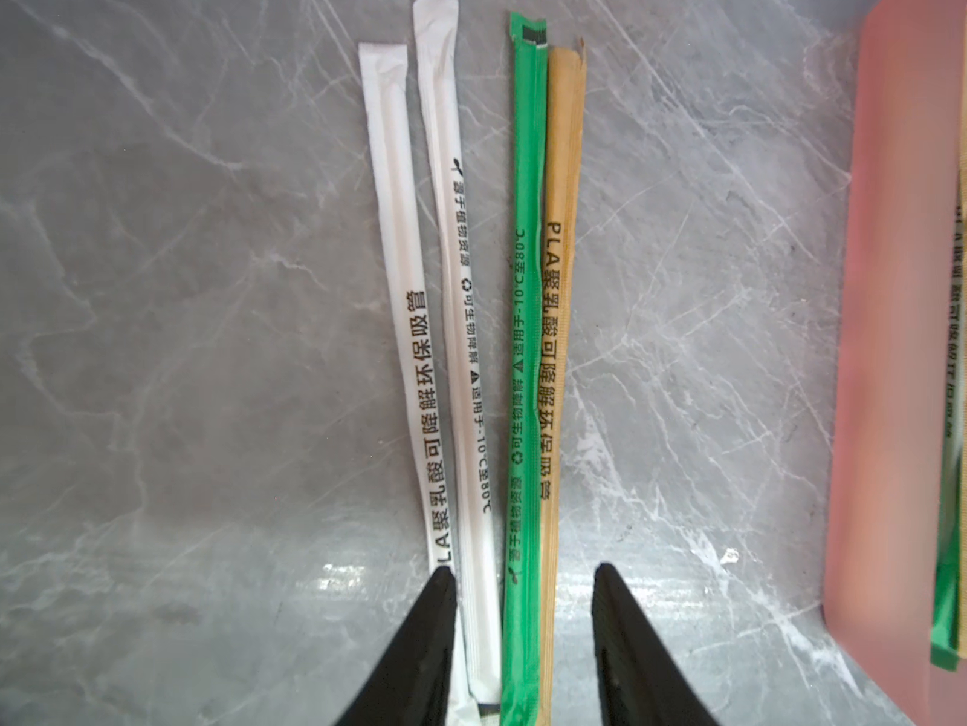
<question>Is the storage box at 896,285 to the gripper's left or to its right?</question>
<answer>Right.</answer>
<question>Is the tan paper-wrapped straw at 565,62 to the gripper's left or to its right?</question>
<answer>Right.</answer>
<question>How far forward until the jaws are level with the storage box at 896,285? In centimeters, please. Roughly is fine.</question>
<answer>8 cm.</answer>
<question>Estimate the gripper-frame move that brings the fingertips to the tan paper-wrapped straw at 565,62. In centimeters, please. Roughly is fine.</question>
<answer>1 cm to the right, 11 cm up, 11 cm forward.</answer>
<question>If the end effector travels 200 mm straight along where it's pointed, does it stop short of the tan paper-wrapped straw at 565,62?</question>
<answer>No.</answer>
